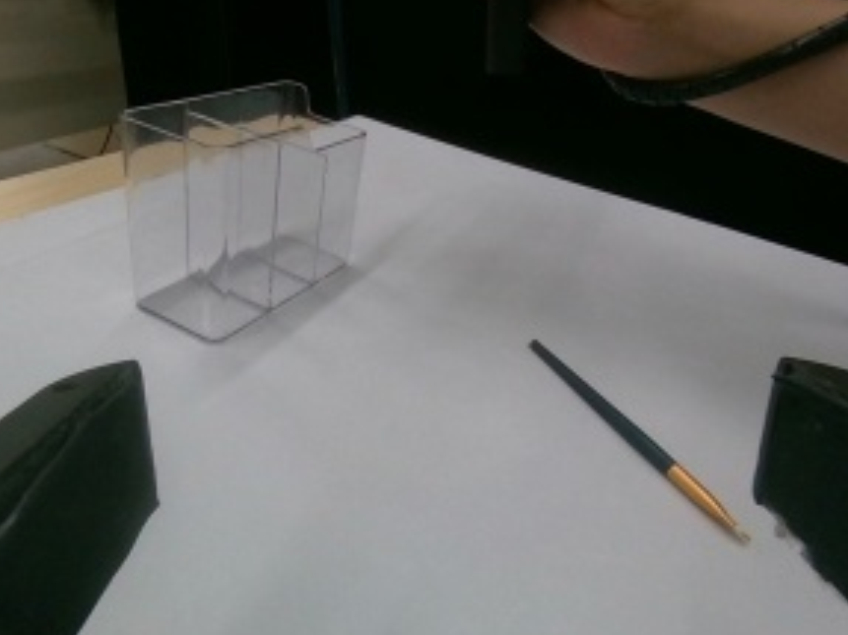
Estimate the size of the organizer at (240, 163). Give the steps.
Real size ≈ 12.6 cm
Edges: (239, 89), (258, 316)
Apparent size = √((258 - 239)² + (316 - 89)²) = 228 px
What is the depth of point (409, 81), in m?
1.077
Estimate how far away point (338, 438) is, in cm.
28.1
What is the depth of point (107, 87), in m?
1.739
